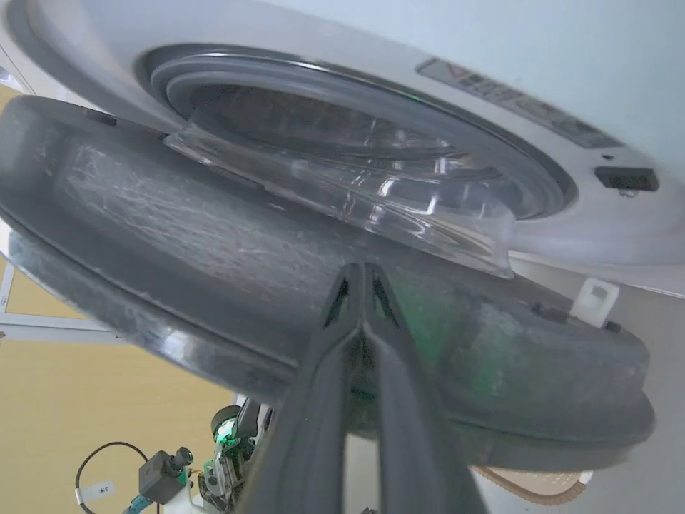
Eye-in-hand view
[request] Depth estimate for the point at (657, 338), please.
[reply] It's roughly 47.5 centimetres from the lens.
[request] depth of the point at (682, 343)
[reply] Around 45.5 centimetres.
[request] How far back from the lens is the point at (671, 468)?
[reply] That's 44.0 centimetres.
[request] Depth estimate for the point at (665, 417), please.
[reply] Roughly 45.4 centimetres.
